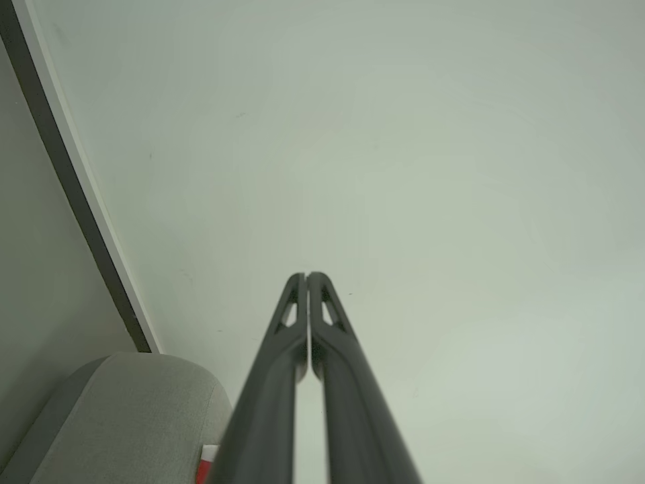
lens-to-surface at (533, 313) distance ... 834 millimeters
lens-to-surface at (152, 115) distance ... 557 millimeters
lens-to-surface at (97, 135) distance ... 570 millimeters
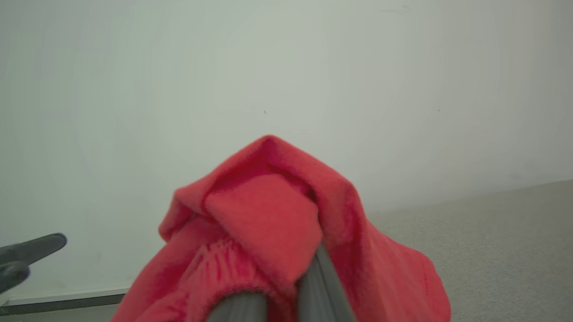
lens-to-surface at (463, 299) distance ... 263 millimeters
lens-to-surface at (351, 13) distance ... 658 millimeters
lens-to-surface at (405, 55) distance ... 693 millimeters
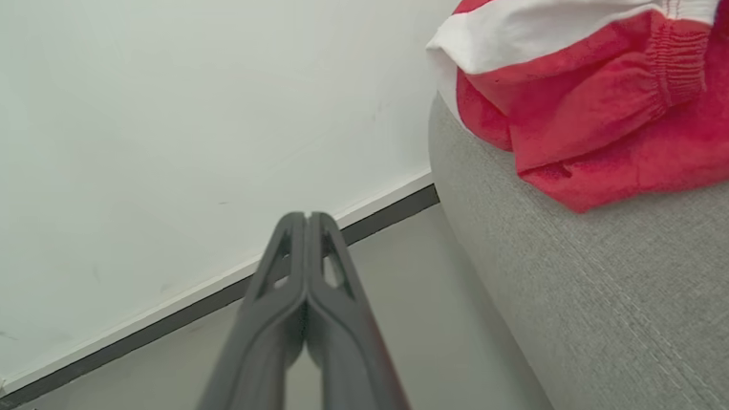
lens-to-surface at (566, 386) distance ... 269 millimeters
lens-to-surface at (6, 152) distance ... 646 millimeters
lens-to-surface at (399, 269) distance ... 771 millimeters
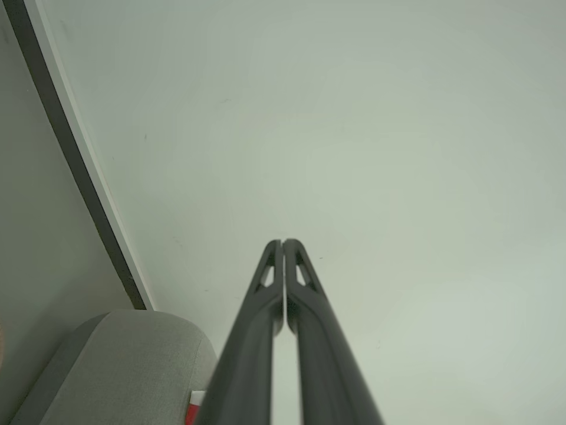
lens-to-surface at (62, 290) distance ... 623 millimeters
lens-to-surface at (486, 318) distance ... 911 millimeters
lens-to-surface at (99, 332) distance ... 590 millimeters
